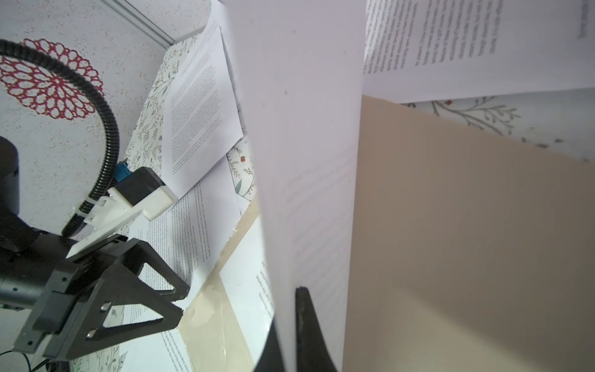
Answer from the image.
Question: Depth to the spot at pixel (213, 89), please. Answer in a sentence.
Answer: The spot at pixel (213, 89) is at a depth of 36.4 centimeters.

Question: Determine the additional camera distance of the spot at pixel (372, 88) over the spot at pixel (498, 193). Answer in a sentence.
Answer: Relative to the spot at pixel (498, 193), the spot at pixel (372, 88) is further back by 6.6 centimeters.

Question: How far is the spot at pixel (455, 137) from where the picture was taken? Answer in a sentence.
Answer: The distance from the camera to the spot at pixel (455, 137) is 13.8 centimeters.

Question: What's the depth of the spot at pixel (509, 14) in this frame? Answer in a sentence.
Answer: The camera is separated from the spot at pixel (509, 14) by 13.9 centimeters.

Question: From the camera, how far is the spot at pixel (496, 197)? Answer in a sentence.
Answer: In this image, the depth of the spot at pixel (496, 197) is roughly 11.8 centimeters.

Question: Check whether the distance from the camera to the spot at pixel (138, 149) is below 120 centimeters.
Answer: Yes.

